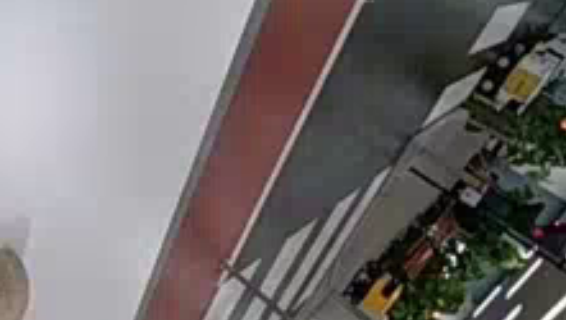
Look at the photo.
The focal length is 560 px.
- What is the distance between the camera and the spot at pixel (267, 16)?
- 2.21 metres
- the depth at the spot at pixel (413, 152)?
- 6.81 metres
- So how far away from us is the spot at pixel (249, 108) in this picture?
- 2.58 metres
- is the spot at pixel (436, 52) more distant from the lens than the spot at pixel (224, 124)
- Yes
